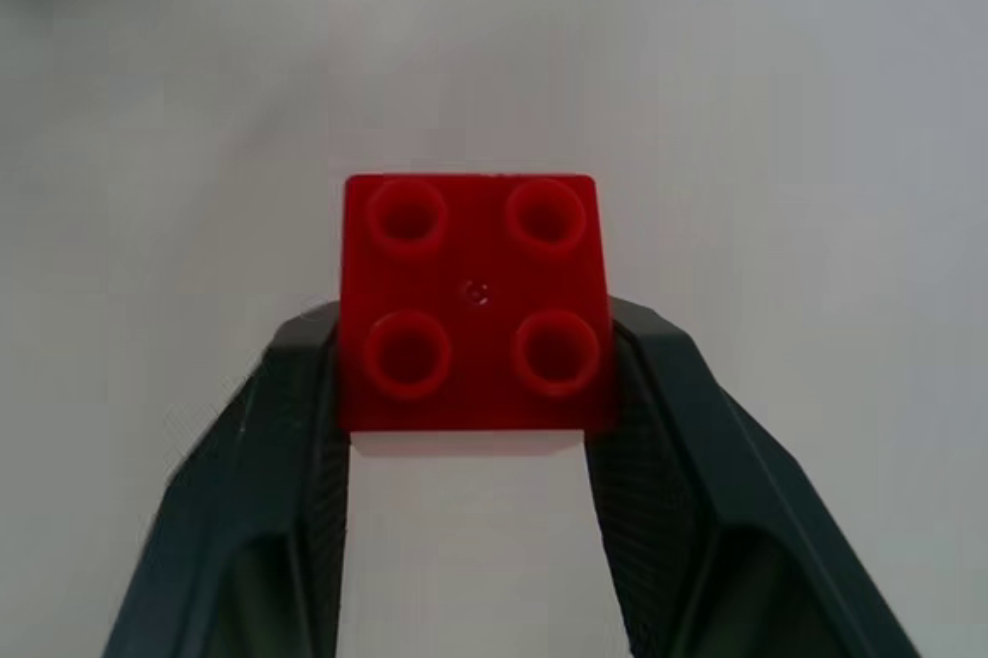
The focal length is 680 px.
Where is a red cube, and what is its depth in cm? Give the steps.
Location: (475, 304)
Opposite edges: (341, 303), (607, 303)
Size in the image = 607 - 341 = 266 px
True size ≈ 3.1 cm
Distance from the camera = focal length · true size / size in the image = 680 · 3.1 / 266 = 7.9 cm
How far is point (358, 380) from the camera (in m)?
0.077
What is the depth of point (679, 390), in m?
0.067
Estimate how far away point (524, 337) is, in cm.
7.6
